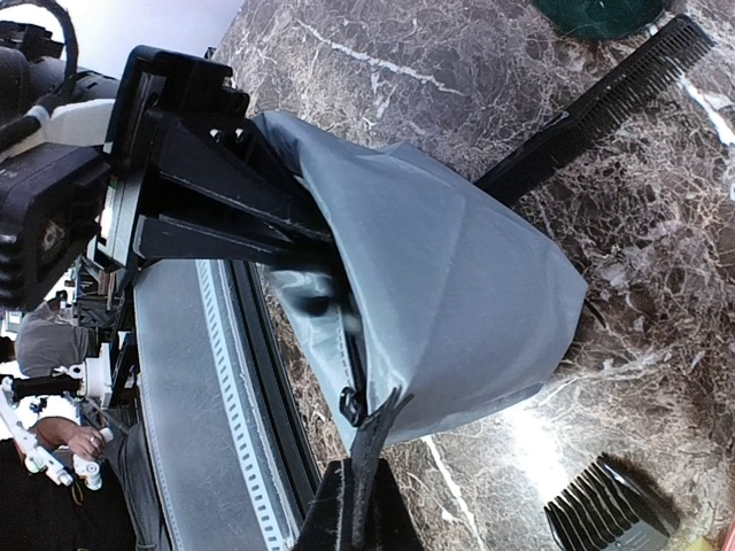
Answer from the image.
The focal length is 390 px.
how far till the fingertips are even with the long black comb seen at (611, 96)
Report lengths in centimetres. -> ~10.9 centimetres.
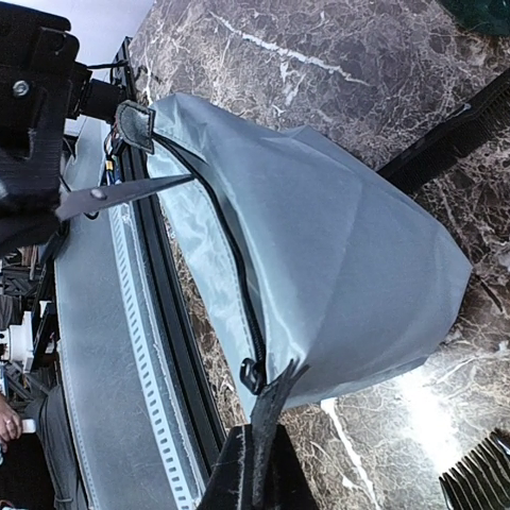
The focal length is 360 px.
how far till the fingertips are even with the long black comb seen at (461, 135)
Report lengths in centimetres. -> ~11.0 centimetres.
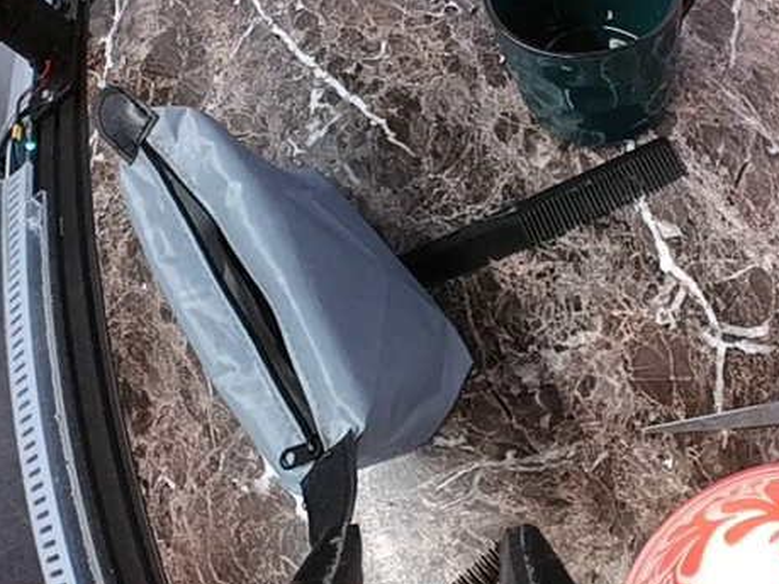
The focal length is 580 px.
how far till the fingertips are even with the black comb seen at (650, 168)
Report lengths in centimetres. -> ~20.6 centimetres.
